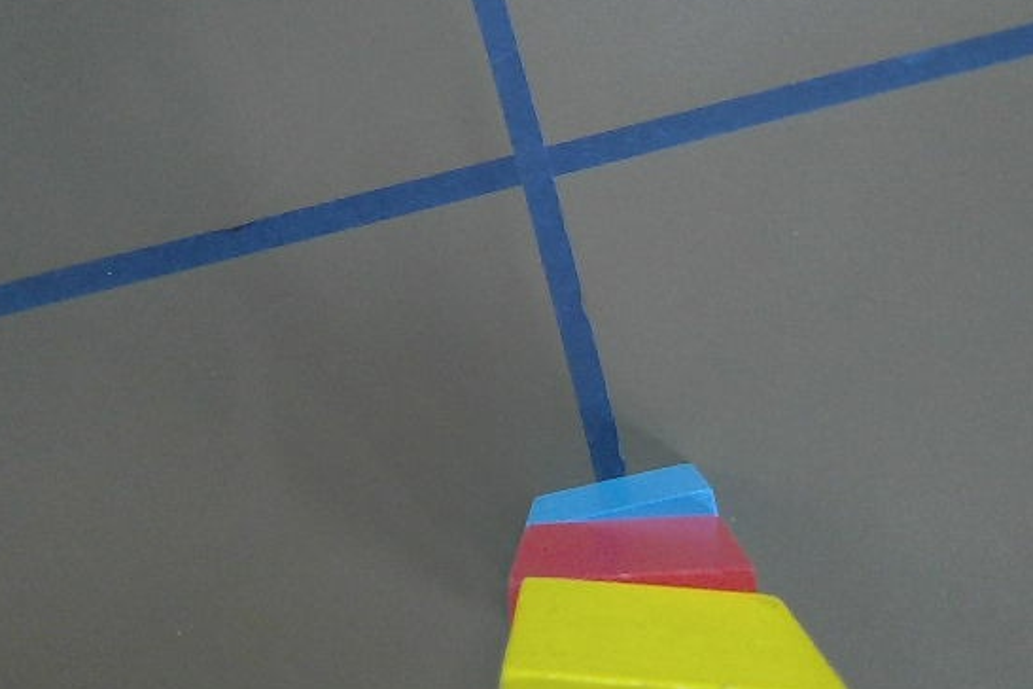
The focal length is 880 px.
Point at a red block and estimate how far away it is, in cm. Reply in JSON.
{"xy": [596, 549], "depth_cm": 20.3}
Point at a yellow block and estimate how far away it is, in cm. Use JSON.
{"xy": [600, 653], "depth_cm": 14.0}
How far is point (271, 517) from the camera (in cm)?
27.0
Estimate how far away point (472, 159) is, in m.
0.276
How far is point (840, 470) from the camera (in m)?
0.271
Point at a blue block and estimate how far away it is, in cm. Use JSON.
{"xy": [676, 491], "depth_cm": 23.3}
